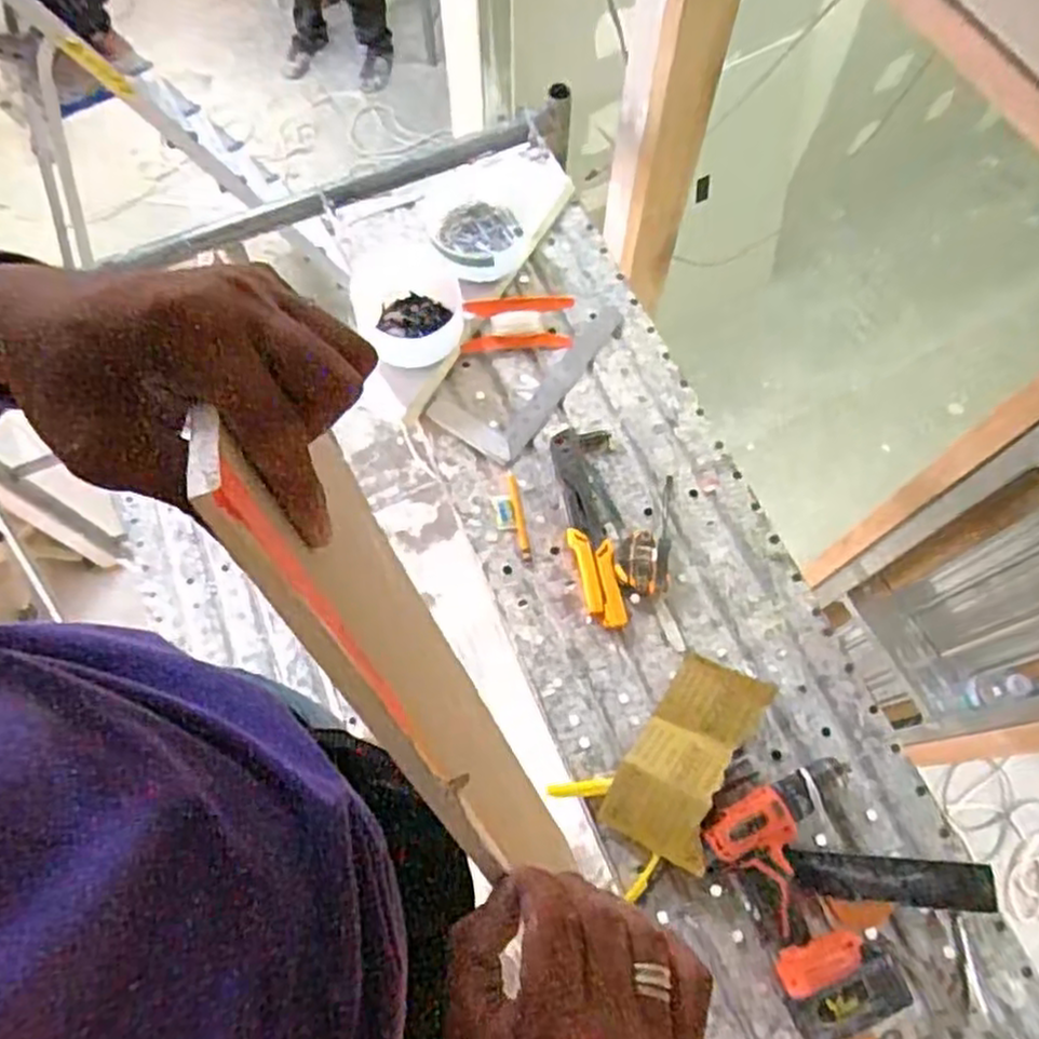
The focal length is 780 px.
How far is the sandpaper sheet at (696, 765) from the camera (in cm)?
93.1
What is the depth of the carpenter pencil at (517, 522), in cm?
105.8
